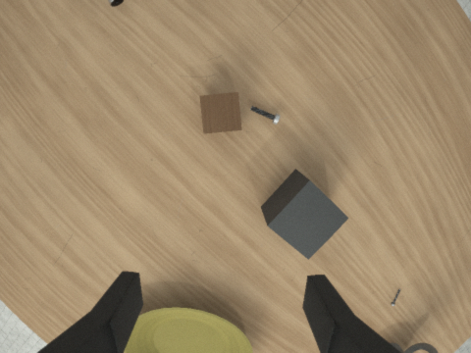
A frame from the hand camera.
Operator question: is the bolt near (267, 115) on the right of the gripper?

yes

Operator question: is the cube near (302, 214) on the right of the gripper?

yes

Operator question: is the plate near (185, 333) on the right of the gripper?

no

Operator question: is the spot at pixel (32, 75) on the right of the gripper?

no

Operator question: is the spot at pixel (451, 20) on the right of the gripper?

yes

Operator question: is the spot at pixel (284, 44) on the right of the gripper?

yes

